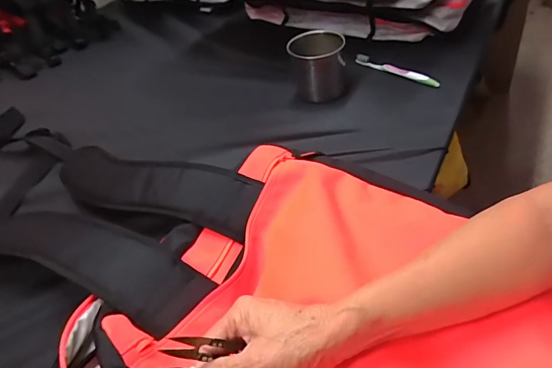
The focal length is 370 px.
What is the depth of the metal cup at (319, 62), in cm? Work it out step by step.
Edges: (316, 30), (316, 103)
Actual size ≈ 13.8 cm
Size in pixels = 103 − 30 = 73 px
Distance = focal length × actual size / size in pixels = 370 × 13.8 / 73 = 69.9 cm
